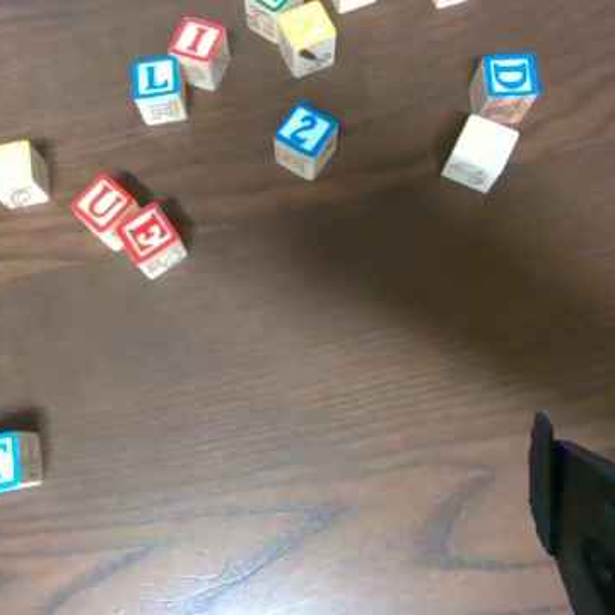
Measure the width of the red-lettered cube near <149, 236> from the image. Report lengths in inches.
1.1 inches wide.
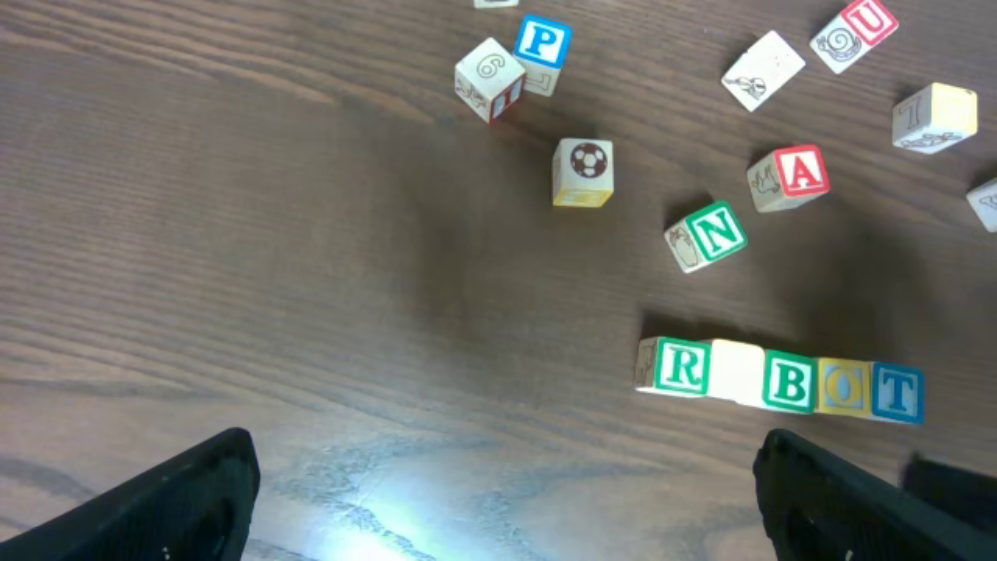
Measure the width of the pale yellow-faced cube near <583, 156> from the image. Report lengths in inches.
1.3 inches wide.
